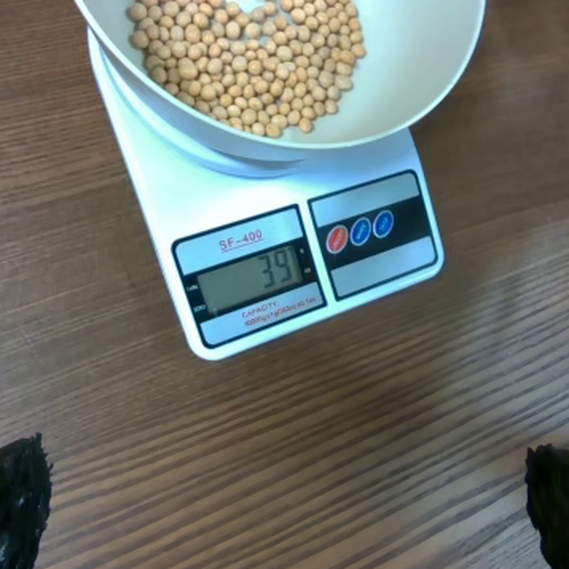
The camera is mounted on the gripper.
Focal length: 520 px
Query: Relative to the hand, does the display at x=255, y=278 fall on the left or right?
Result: left
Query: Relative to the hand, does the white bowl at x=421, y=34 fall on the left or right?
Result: right
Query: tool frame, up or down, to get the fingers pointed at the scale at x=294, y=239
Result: down
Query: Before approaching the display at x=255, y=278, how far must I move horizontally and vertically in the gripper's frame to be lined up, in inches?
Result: left by 0.9 in and down by 1.5 in
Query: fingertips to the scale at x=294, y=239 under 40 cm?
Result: yes
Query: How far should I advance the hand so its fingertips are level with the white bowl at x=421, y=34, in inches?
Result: about 7.5 in
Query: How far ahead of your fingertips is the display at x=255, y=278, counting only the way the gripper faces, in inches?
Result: about 6.5 in
